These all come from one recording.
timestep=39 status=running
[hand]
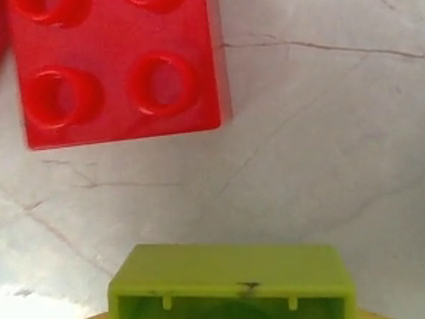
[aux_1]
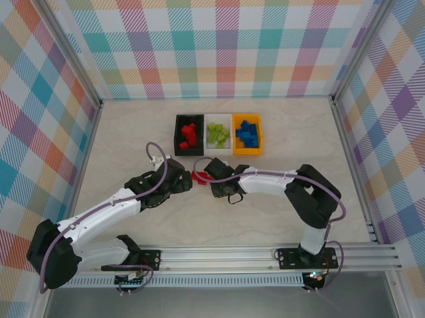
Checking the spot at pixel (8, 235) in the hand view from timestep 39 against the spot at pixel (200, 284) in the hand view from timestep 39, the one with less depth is the spot at pixel (200, 284) in the hand view from timestep 39.
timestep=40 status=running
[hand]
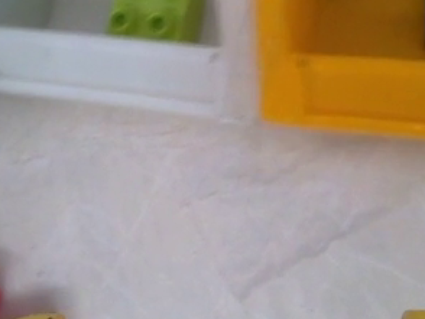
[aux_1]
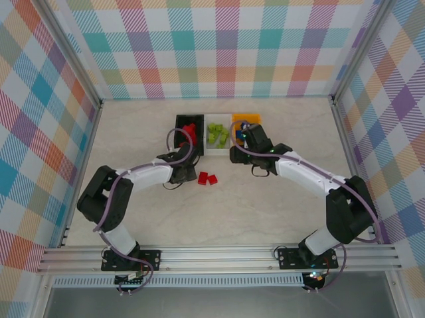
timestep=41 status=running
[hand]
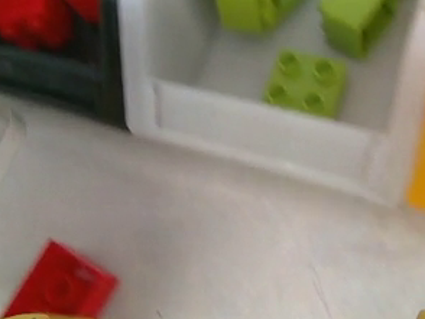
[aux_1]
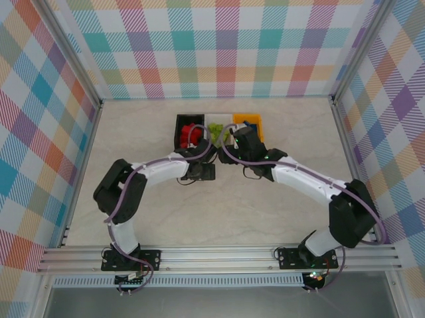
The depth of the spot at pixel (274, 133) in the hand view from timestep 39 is 10 centimeters.
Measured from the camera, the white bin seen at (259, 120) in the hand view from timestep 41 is 23 centimeters away.
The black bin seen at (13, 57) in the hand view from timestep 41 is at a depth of 27 centimeters.
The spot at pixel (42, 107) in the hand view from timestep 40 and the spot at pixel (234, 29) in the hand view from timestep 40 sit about 12 centimeters from each other.
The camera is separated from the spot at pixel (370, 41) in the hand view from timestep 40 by 21 centimeters.
